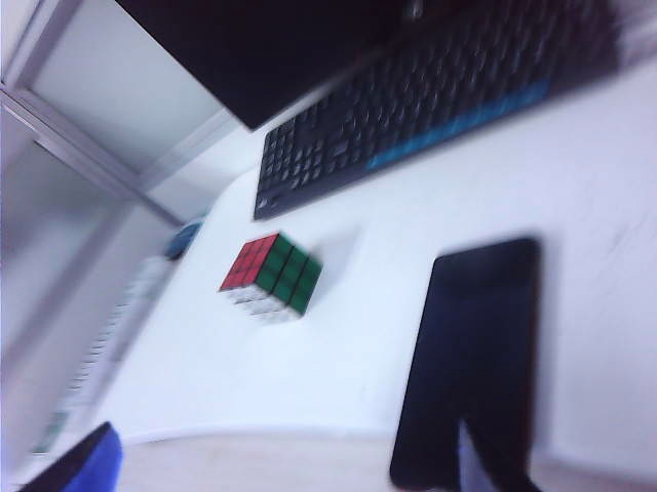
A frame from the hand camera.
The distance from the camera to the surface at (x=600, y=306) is 0.23 m.
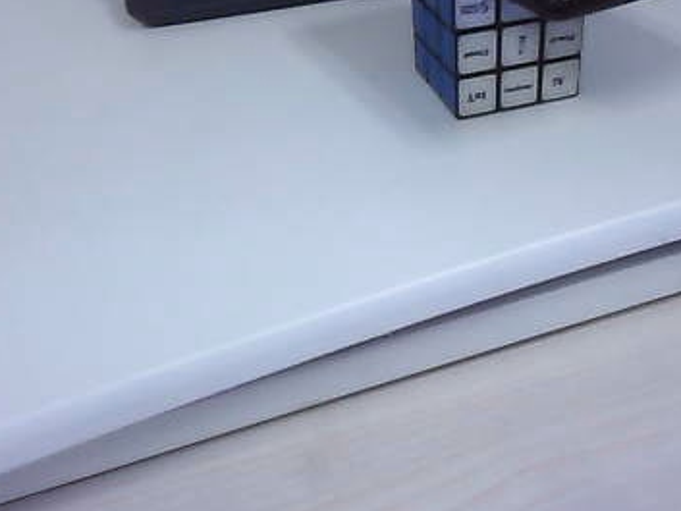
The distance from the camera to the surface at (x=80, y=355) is 0.27 m.
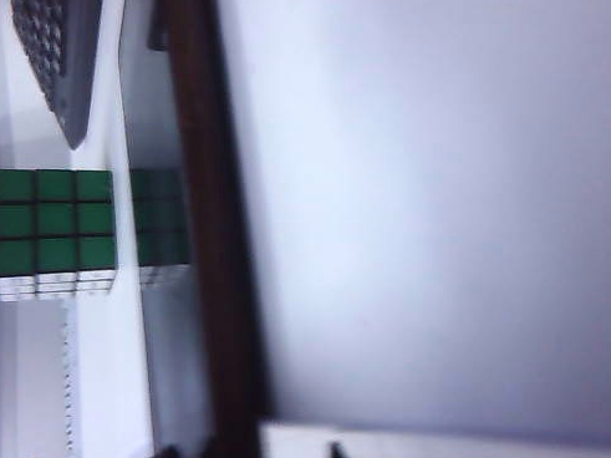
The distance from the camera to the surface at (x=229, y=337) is 0.10 m.
